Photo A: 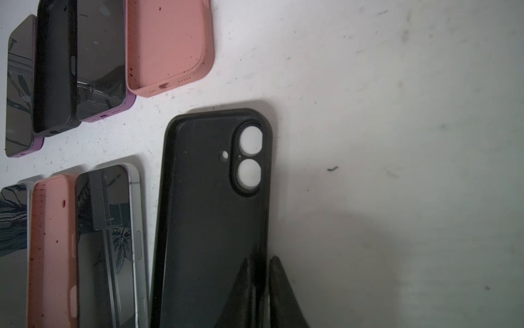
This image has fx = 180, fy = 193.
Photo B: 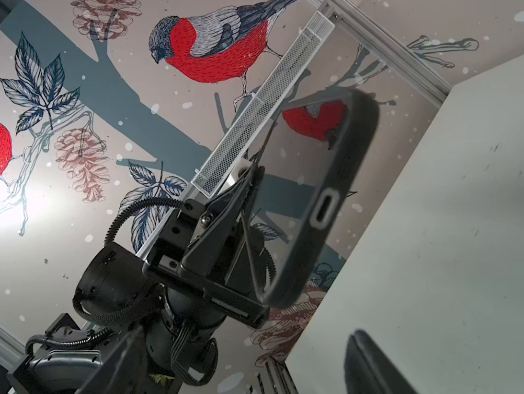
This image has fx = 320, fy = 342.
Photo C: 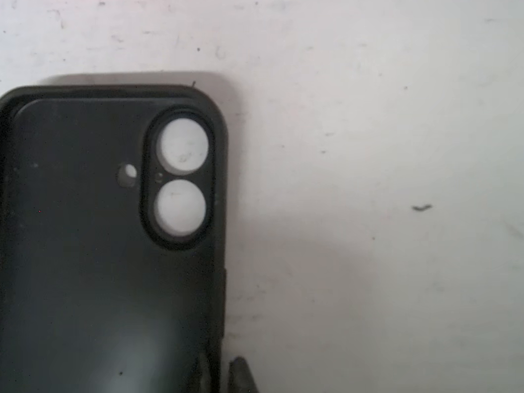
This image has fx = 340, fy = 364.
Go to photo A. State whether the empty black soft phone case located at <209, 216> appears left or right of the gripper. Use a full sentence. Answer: Horizontally, the empty black soft phone case located at <209, 216> is offset from the gripper to the left.
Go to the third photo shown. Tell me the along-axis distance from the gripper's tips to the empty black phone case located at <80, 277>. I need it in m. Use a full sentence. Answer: Along the gripper's pointing direction, the empty black phone case located at <80, 277> lies ahead of the fingertips by 0.020m.
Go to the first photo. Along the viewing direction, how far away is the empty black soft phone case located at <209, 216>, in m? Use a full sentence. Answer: The empty black soft phone case located at <209, 216> lies at roughly 0.113m from the camera.
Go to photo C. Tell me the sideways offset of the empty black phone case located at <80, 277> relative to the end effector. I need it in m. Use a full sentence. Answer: The left-right offset of the empty black phone case located at <80, 277> with respect to the end effector is 0.042m left.
